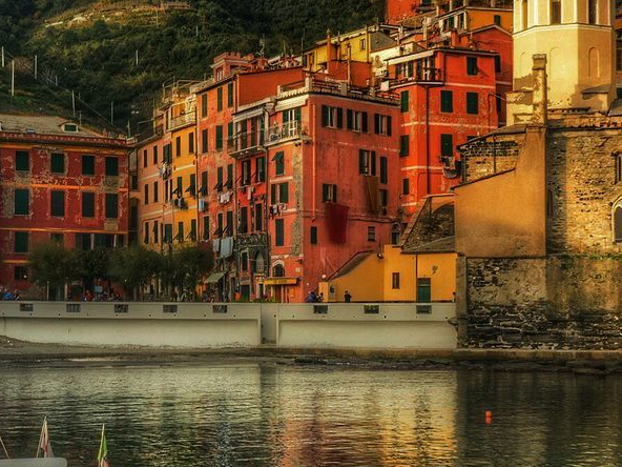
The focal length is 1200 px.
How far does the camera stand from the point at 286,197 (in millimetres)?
73254

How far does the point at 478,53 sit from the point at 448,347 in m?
22.4

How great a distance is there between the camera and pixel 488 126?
7999 cm

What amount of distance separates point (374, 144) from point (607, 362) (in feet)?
73.3

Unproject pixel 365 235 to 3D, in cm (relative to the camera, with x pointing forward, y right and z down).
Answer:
(7563, 334, 10)

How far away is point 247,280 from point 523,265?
18.6 metres

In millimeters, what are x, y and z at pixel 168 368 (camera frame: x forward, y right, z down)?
(58222, -6961, 6627)

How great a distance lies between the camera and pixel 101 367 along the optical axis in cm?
5809

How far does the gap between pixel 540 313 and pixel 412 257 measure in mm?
8290

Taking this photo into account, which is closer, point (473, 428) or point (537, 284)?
point (473, 428)

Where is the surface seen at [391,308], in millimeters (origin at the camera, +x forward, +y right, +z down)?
(66109, 4333, 4101)

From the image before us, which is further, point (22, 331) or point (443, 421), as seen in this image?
point (22, 331)

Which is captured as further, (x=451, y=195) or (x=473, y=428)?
(x=451, y=195)

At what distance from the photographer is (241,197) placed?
77.6 meters

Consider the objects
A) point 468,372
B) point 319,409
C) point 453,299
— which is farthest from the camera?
point 453,299

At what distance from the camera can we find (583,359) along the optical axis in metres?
62.5

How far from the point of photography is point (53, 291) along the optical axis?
77738 millimetres

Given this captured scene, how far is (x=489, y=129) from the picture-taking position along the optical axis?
7981cm

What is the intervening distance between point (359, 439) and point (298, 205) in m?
39.7

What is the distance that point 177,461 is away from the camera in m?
28.3

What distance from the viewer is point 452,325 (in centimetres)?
6668

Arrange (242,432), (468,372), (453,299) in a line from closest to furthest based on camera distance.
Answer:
(242,432)
(468,372)
(453,299)

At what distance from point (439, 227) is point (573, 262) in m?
9.17
